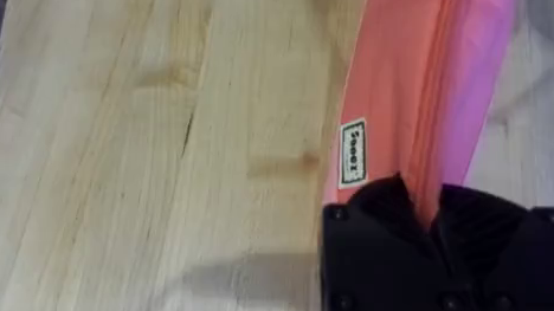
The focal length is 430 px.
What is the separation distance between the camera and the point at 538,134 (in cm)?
26.9

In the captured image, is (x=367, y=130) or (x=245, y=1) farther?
(x=245, y=1)

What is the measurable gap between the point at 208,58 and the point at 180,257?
14.2 cm

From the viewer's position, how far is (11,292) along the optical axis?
276mm

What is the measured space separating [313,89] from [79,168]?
6.51 inches

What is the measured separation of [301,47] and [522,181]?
174mm

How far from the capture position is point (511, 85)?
0.283 meters

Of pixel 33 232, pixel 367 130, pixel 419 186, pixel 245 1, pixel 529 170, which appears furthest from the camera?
pixel 245 1

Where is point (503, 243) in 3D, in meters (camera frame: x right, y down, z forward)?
(0.076, 0.029, 0.138)

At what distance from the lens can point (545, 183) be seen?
0.843 feet

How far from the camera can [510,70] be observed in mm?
287

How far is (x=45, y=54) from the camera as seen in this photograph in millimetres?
336

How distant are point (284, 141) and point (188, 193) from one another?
7.1 cm

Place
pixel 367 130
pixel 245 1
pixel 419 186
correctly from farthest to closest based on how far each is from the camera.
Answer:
pixel 245 1 → pixel 367 130 → pixel 419 186

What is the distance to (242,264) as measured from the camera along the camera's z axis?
10.36 inches

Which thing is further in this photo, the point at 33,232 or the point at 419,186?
the point at 33,232

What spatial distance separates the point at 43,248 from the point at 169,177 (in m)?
0.088

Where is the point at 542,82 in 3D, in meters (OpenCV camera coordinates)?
(0.181, -0.050, 0.281)

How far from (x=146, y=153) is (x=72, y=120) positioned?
0.200ft

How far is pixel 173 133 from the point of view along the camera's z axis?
0.986 ft

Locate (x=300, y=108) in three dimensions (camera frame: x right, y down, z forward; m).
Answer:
(0.016, -0.032, 0.296)

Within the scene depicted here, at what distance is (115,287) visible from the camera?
0.268 meters

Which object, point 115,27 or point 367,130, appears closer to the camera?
point 367,130
